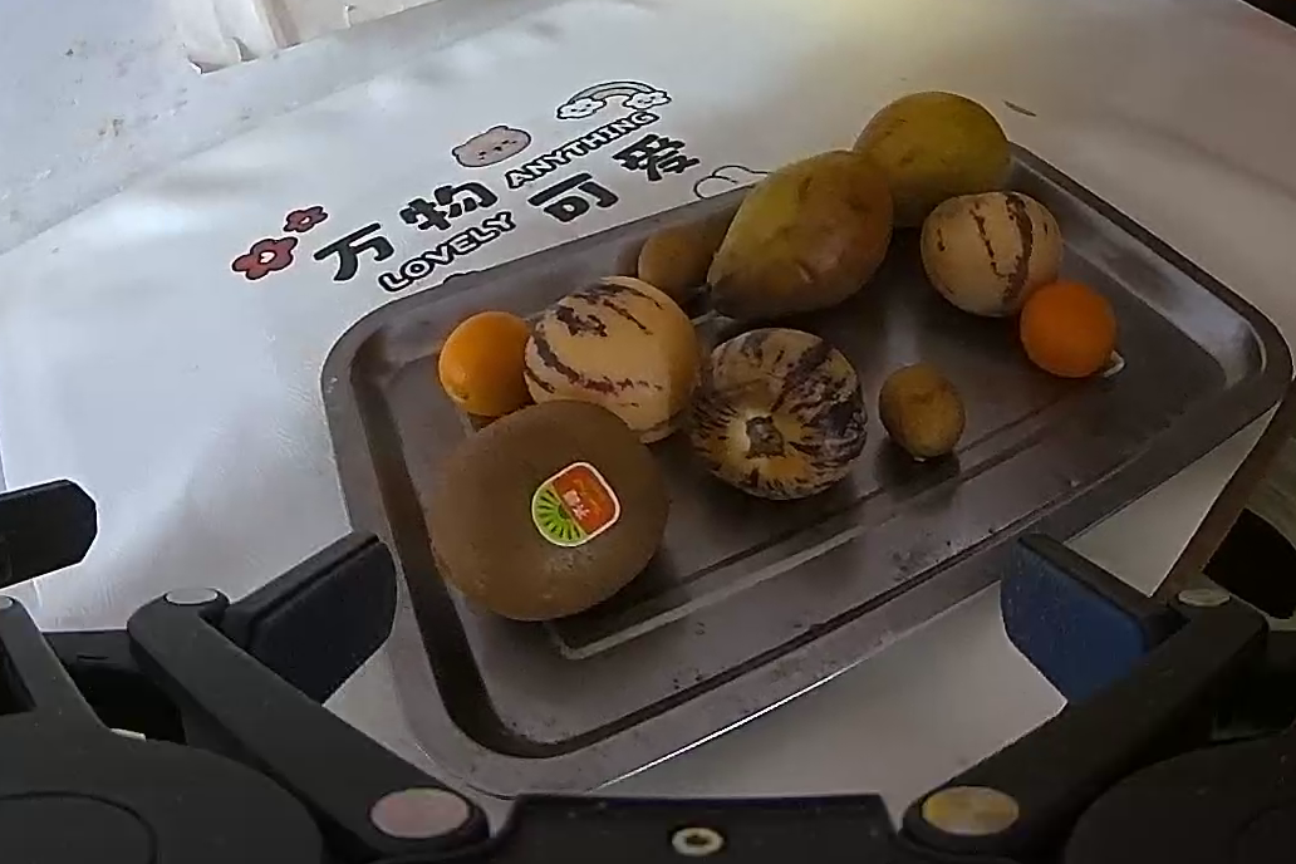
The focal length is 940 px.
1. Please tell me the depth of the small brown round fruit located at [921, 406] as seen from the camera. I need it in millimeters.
About 271 millimeters from the camera.
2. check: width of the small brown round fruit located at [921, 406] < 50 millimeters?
Yes.
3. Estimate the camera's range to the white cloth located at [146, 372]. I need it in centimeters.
Maybe 34.3 centimeters.
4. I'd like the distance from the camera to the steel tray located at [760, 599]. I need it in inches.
Maybe 9.9 inches.
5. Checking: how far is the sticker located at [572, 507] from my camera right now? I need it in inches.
Somewhere near 8.9 inches.
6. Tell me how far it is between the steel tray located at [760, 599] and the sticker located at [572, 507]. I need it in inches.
Estimated: 2.5 inches.
